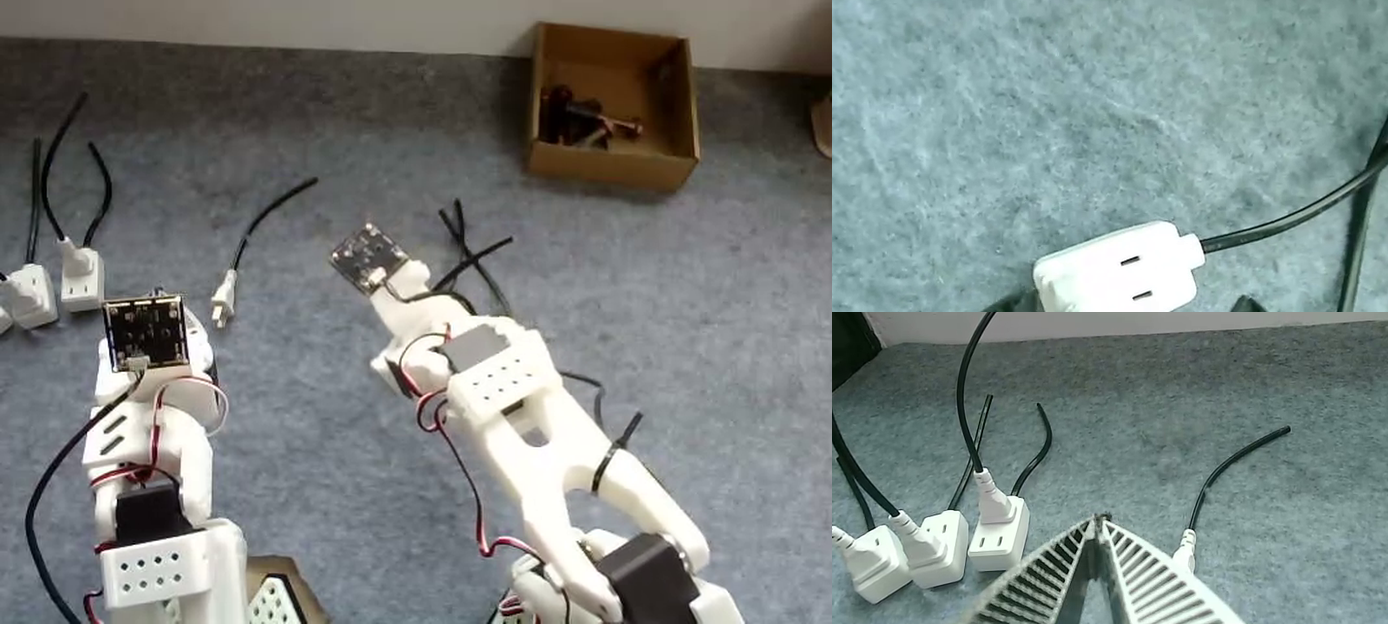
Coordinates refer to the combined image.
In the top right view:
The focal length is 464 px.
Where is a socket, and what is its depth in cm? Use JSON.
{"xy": [1116, 276], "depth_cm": 14.7}
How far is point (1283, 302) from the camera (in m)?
0.175
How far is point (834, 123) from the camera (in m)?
0.159
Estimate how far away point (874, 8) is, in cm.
16.1
